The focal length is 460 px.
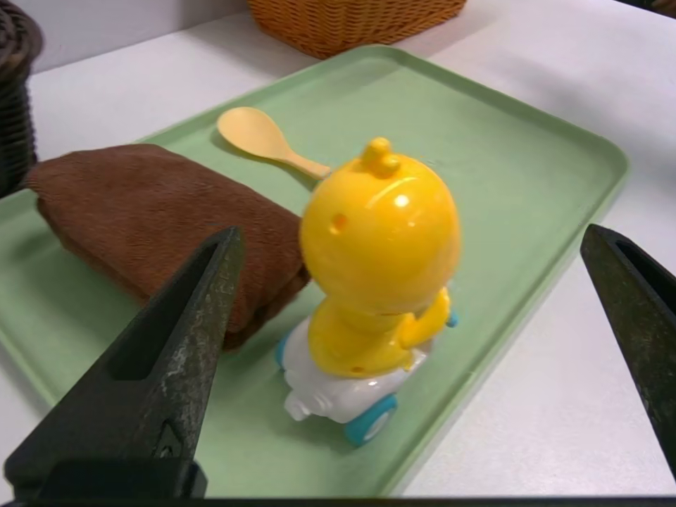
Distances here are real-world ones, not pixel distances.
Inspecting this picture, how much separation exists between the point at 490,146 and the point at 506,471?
0.25 metres

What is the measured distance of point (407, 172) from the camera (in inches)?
5.30

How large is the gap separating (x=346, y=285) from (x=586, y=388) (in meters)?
0.16

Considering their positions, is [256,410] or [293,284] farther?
[293,284]

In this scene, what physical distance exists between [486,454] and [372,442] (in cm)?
5.2

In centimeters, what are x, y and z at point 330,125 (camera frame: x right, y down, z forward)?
(-0.5, -10.3, 36.7)

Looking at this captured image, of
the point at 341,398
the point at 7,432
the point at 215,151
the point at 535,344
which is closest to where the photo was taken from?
the point at 341,398

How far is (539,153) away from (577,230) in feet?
0.29

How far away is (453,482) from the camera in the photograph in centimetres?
19.3

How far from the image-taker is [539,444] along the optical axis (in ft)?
0.67

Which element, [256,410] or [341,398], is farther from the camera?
[256,410]

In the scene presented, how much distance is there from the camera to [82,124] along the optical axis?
35.9cm

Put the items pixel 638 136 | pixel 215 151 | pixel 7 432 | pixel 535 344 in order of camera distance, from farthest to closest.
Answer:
pixel 638 136 > pixel 215 151 > pixel 535 344 > pixel 7 432

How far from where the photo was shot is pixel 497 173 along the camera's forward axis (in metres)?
0.33

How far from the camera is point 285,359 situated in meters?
0.20

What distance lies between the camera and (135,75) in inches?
16.22

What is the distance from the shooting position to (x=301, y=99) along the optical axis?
39.1cm

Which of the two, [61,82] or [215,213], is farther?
[61,82]

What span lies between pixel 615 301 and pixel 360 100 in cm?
33.1

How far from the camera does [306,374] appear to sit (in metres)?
0.19

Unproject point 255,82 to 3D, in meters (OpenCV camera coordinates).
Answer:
(-0.073, -0.154, 0.414)

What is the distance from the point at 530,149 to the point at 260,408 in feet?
0.94

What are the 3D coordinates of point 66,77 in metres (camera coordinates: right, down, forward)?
(-0.233, -0.152, 0.404)
